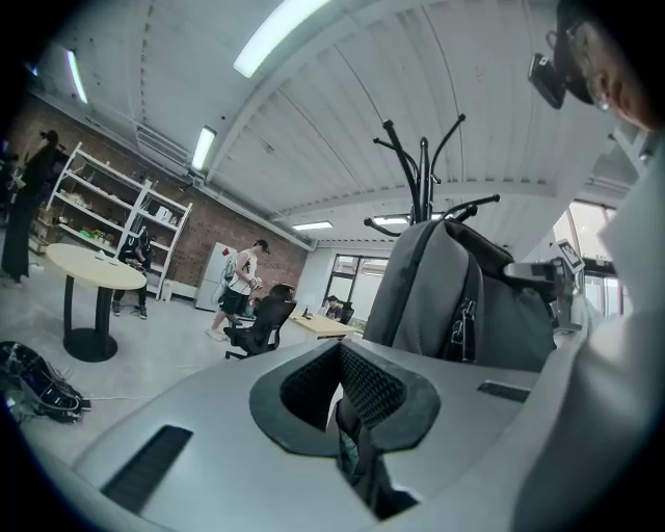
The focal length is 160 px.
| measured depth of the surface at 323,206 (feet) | 9.3 |
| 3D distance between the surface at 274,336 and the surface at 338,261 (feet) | 11.1 |
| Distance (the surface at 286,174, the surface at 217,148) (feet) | 3.9 |
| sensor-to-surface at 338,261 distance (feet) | 15.4 |
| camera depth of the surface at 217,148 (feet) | 5.7 |
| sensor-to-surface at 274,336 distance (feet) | 5.0 |
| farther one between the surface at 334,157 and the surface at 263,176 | surface at 263,176 |
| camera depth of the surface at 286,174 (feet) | 7.7 |
